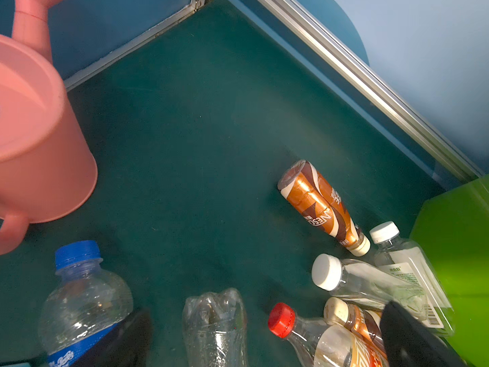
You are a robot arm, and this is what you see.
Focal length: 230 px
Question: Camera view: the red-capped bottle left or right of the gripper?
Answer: right

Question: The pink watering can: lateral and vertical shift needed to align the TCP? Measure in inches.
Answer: 6.0 to the left / 1.4 up

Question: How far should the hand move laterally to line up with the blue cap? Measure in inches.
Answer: 6.0 to the left

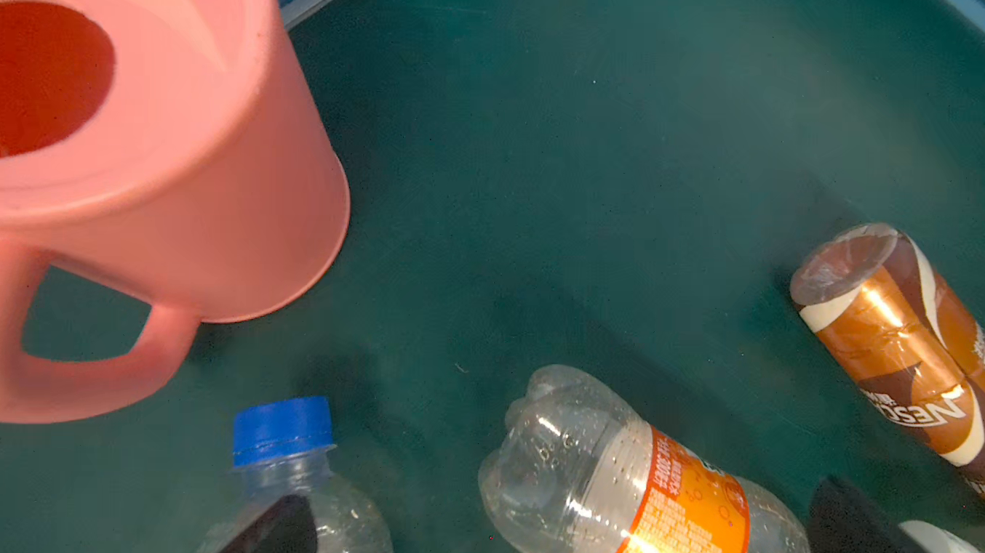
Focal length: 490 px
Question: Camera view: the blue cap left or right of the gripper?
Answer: left

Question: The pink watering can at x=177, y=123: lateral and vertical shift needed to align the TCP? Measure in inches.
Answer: 3.3 to the left / 2.3 up

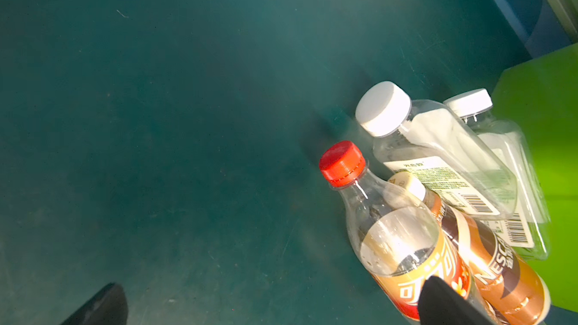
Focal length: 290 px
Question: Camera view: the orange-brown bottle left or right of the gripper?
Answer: right

